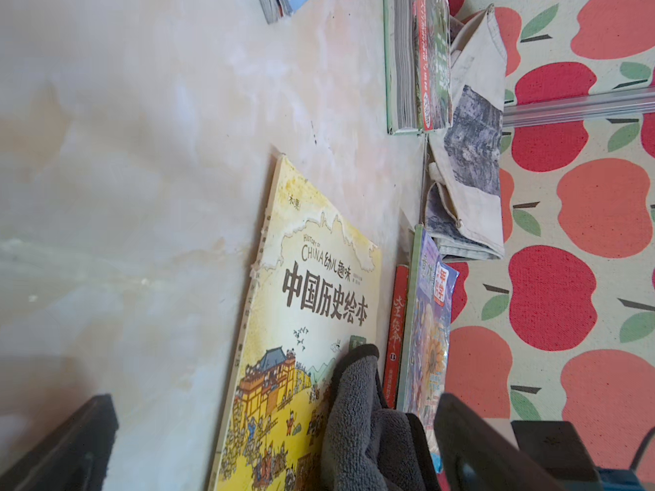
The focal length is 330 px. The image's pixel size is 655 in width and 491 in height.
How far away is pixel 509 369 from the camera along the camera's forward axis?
71.8cm

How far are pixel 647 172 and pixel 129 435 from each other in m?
0.913

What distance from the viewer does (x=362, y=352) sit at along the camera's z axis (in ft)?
0.903

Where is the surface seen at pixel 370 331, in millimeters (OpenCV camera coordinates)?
(37, 75, 329)

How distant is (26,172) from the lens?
72 millimetres

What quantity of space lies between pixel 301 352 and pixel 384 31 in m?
0.303

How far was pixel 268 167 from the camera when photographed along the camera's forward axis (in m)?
0.168

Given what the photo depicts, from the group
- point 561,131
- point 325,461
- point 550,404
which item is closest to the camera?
point 325,461

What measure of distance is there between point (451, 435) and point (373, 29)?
1.030 feet

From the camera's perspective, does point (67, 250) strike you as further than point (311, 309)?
No

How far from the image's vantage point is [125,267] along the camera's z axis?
3.90 inches

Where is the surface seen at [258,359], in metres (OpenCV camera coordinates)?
(-0.036, 0.053, 0.166)

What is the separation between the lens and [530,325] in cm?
72.2

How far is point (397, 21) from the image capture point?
1.089ft

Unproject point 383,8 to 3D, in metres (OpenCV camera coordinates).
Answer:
(0.054, -0.225, 0.332)

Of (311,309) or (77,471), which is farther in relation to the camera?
(311,309)

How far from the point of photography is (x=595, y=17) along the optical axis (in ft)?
1.927

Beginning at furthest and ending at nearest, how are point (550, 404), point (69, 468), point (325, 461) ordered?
point (550, 404)
point (325, 461)
point (69, 468)

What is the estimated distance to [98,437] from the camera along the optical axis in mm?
81

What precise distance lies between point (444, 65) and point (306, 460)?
0.488m

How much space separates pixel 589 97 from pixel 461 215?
0.483 m

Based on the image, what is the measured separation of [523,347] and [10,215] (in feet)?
2.651

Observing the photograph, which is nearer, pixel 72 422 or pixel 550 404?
pixel 72 422
